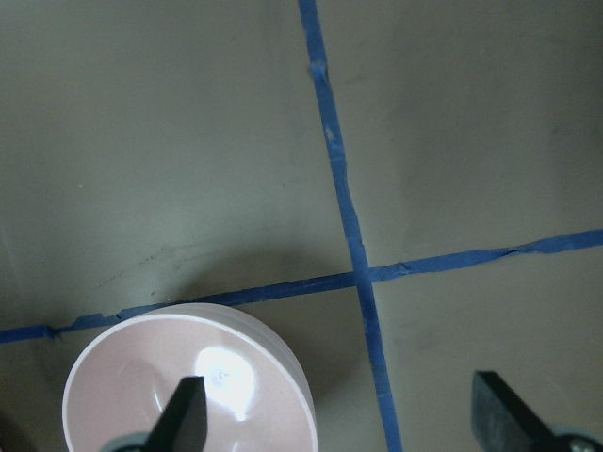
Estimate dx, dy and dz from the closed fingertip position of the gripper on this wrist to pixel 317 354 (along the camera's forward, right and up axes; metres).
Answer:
(0.134, -0.004, -0.029)

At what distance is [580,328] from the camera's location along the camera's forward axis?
0.865 feet

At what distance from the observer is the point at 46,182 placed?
0.298 meters

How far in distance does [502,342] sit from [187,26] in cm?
27.5

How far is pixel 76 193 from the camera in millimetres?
297

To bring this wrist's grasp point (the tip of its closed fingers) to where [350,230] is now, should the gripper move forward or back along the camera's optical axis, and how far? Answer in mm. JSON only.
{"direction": "forward", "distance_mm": 114}

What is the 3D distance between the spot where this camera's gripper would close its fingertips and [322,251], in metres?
0.126

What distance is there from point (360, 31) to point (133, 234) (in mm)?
195

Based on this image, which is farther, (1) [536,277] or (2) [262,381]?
(2) [262,381]

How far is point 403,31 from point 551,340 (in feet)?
0.676

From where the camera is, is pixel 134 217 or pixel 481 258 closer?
pixel 481 258

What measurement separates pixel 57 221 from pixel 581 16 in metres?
0.347

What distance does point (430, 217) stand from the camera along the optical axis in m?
0.264

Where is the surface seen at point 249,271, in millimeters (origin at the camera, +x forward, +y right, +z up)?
(289, -38, -32)

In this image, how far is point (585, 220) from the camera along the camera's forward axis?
251 mm

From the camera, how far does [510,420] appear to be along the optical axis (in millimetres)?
118

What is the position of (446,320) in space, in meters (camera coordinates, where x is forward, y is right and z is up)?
(0.276, 0.088, -0.062)

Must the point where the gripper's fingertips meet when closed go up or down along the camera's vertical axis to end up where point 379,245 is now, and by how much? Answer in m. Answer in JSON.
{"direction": "up", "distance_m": 0.046}

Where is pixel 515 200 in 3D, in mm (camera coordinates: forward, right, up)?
(255, 122, 13)

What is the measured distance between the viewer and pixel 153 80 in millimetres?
273

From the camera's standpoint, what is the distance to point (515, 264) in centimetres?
26.2

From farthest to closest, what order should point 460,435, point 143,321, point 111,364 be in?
point 460,435 → point 111,364 → point 143,321

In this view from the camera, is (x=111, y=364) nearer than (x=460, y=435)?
Yes

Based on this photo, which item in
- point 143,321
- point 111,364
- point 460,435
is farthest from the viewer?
point 460,435

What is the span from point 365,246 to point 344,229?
1.7 centimetres

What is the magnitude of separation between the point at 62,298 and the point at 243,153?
0.174 metres

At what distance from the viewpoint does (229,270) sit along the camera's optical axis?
29.1 cm
